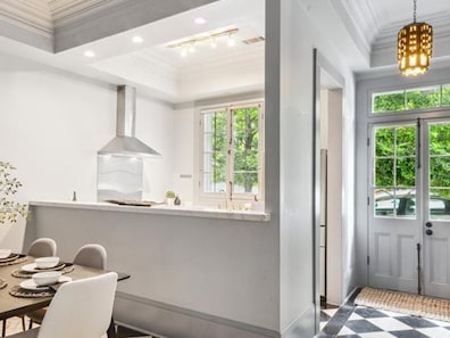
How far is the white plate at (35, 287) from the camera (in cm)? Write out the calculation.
Edges: (17, 286), (72, 280)
Physical size ≈ 29.8 cm
Apparent size = √((72 − 17)² + (286 − 280)²) = 55 px
Focal length ≈ 360 px
Distance from the camera = focal length × physical size / apparent size = 360 × 29.8 / 55 = 195.1 cm
